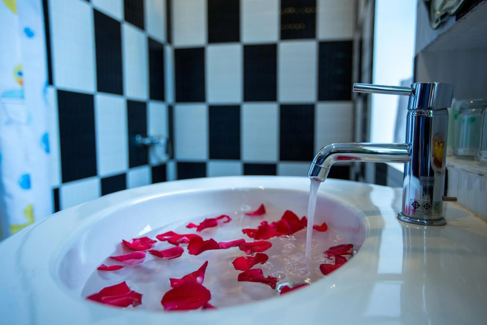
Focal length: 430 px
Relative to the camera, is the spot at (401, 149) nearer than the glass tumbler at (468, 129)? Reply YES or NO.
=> YES
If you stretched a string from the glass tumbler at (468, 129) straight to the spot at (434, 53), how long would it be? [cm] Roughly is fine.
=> 18 centimetres
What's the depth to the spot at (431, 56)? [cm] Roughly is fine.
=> 76 centimetres
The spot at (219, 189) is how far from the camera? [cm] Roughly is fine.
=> 80 centimetres
